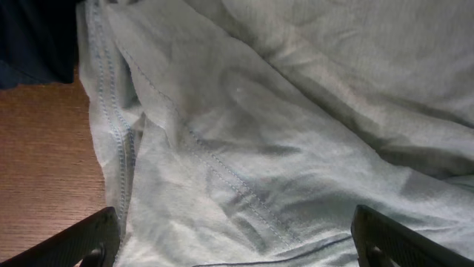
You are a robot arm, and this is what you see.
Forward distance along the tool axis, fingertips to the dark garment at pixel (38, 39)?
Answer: 3.7 cm
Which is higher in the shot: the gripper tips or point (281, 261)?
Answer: the gripper tips
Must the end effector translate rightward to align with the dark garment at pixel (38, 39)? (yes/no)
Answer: no
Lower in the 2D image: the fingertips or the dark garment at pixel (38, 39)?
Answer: the fingertips
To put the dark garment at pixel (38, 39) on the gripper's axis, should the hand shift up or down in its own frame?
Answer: up
